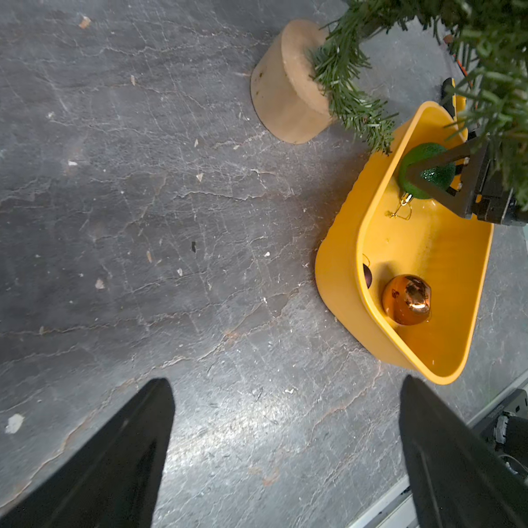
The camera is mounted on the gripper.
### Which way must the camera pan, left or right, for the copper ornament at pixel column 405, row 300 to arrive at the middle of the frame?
right

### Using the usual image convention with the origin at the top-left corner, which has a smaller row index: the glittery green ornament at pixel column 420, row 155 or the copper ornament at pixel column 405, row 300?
the glittery green ornament

